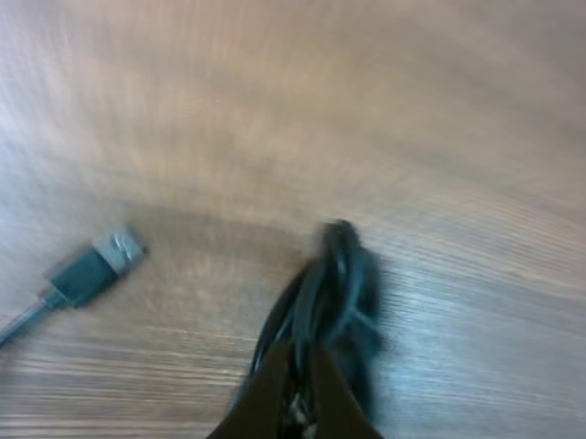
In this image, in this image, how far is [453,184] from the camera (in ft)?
0.700

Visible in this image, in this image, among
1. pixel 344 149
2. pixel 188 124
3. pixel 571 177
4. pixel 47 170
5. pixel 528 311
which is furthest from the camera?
pixel 571 177

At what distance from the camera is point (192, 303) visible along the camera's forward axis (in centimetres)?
15.3

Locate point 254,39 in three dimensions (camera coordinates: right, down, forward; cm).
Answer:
(-1.7, -7.9, 17.4)

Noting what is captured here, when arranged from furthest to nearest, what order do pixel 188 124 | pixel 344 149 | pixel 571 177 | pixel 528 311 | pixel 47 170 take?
1. pixel 571 177
2. pixel 528 311
3. pixel 344 149
4. pixel 188 124
5. pixel 47 170

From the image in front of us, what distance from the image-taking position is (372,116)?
195 mm

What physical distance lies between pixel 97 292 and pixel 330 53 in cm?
14.5

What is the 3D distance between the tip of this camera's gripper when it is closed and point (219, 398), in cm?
7.5

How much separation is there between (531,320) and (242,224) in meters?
0.183

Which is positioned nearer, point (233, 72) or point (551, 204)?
point (233, 72)

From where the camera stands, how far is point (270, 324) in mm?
164

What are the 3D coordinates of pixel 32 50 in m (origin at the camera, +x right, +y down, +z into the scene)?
(-0.091, -0.059, 0.140)

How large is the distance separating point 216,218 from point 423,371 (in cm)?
12.6

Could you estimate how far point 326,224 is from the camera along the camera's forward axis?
179 mm

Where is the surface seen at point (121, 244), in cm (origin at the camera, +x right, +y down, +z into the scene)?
(-6.2, 0.9, 14.5)

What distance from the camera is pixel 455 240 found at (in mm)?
210

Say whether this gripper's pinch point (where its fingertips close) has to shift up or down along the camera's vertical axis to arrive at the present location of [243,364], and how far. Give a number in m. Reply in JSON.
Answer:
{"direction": "down", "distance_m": 0.024}

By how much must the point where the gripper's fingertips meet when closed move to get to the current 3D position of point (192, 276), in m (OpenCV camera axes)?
(-0.040, -0.012, 0.059)

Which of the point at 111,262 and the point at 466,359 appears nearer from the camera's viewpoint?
the point at 111,262

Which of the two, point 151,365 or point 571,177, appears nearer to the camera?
point 151,365

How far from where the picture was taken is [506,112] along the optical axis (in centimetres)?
23.5

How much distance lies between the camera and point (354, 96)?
19.2 centimetres

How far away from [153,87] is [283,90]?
0.055 metres

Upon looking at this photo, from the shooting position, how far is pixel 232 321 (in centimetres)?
15.9

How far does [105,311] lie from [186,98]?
8.7 cm

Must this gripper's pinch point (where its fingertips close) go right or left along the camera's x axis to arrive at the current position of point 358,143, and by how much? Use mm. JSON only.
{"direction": "right", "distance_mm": 30}

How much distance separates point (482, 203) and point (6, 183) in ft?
0.726
